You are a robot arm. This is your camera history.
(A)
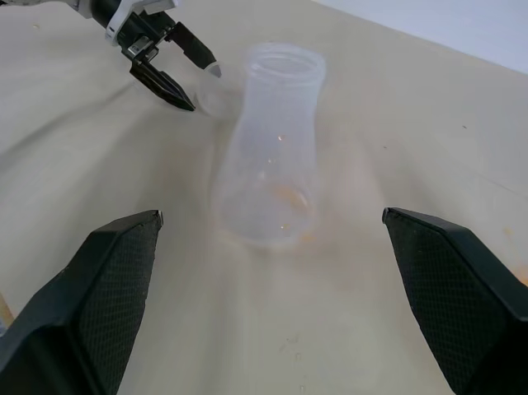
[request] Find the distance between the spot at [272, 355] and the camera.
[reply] roughly 178 millimeters
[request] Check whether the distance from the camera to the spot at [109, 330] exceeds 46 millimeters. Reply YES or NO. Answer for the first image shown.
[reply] YES
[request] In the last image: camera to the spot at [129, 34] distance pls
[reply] roughly 284 millimeters
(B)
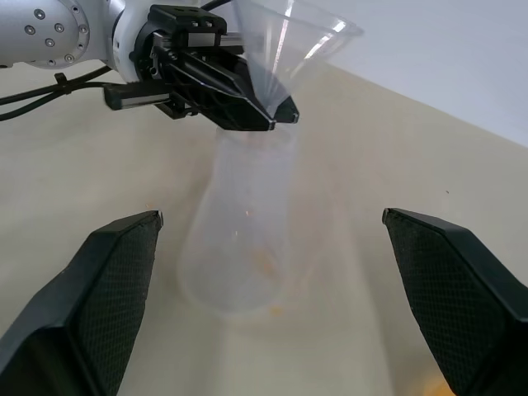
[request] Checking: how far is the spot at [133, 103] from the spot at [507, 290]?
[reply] roughly 173 millimeters
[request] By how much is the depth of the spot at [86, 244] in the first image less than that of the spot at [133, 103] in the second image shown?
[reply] 102 millimeters
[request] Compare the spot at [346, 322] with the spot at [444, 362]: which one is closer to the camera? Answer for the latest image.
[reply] the spot at [444, 362]
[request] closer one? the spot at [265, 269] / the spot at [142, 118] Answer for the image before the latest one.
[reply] the spot at [265, 269]
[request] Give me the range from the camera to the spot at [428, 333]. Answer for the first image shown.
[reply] roughly 77 millimeters
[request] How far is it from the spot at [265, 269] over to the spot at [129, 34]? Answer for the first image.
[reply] roughly 236 millimeters
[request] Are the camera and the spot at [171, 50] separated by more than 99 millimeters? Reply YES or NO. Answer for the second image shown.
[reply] YES
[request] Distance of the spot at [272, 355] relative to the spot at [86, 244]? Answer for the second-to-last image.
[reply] roughly 140 millimeters
